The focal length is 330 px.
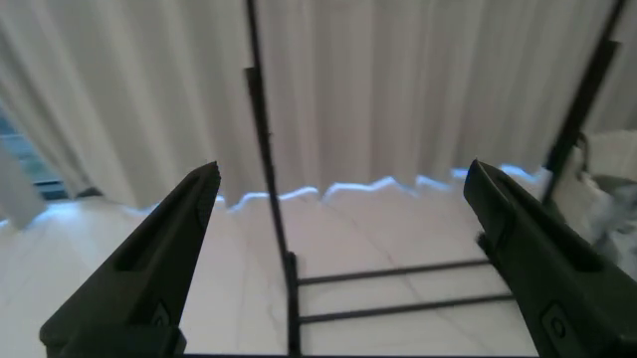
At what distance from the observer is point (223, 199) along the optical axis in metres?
1.431

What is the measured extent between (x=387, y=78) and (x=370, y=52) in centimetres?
12.7

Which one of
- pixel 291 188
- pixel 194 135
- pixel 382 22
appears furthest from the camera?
pixel 291 188

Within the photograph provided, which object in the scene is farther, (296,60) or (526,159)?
(526,159)

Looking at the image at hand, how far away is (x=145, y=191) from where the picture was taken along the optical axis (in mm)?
1426

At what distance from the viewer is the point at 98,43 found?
1.093 meters

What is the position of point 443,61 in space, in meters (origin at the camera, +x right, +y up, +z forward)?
(0.478, 0.455, 1.214)

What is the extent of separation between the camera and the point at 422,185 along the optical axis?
1511mm

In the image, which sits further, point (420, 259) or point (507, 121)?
point (507, 121)

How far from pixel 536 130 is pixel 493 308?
879mm

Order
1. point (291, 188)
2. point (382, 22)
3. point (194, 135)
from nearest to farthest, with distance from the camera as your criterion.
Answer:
point (382, 22)
point (194, 135)
point (291, 188)

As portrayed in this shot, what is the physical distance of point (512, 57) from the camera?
1.233m

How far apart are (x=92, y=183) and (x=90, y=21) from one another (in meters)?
0.730

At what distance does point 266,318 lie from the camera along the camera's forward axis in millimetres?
994

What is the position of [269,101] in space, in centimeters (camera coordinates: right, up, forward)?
(-18.3, 30.9, 125.4)

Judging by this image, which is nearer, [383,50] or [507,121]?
[383,50]

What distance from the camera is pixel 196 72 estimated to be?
115.9 centimetres

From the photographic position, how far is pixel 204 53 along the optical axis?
44.93 inches

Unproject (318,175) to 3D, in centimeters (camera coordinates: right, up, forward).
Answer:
(1.1, 2.7, 141.6)

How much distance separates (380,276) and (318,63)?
2.606 feet

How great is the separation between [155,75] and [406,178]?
1105 mm

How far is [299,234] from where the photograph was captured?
1297 mm

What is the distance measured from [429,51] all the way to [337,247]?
803 mm
